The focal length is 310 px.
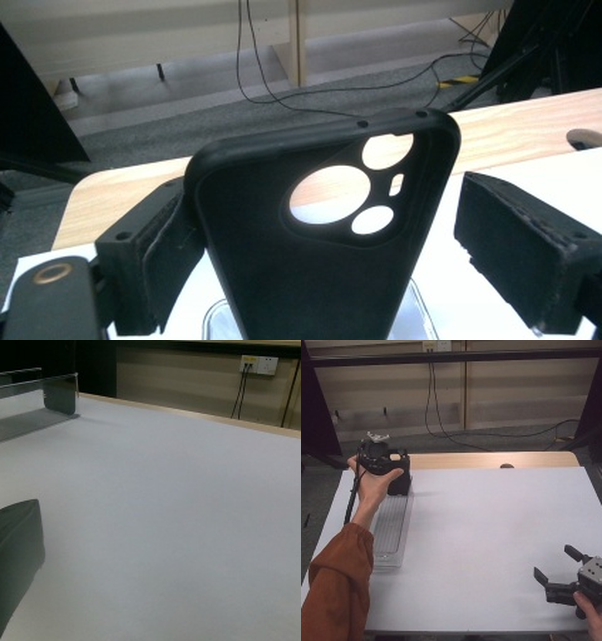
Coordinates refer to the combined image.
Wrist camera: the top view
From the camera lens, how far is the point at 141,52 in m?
1.19

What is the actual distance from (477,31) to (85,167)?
7.100ft

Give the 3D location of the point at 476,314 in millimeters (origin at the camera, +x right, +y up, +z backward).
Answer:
(117, -97, -205)

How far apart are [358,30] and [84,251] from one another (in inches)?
56.19

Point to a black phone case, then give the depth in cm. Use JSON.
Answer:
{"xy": [319, 240], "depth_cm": 9.4}

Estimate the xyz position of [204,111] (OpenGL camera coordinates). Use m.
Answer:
(-0.475, 0.286, -1.494)

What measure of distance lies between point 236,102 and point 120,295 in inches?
60.53

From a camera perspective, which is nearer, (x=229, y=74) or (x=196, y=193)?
(x=196, y=193)

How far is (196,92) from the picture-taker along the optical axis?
158.4cm

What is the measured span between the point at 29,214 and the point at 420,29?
7.324 ft

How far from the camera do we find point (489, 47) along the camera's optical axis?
1.80 metres

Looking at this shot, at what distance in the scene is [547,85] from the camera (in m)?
1.34

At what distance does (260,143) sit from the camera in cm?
6.9

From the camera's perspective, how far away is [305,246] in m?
0.09

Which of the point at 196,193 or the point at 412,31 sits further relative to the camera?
the point at 412,31

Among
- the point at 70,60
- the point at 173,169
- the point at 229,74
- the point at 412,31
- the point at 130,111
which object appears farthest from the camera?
the point at 412,31

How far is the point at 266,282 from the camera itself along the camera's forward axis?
0.318ft

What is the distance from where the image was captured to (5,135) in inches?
38.99
